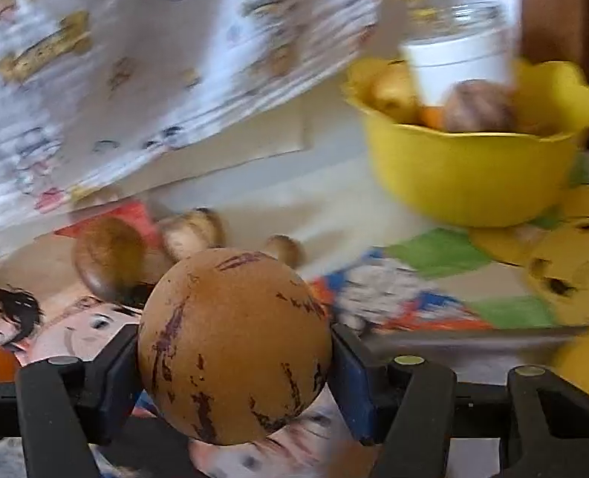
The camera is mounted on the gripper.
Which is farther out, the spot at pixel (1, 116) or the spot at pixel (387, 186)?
spot at pixel (387, 186)
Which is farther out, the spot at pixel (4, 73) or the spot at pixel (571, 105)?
spot at pixel (571, 105)
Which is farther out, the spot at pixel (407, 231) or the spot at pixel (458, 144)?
spot at pixel (407, 231)
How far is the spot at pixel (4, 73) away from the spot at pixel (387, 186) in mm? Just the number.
302
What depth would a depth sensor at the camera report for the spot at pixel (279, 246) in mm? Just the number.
395
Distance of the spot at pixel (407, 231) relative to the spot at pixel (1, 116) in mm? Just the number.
312
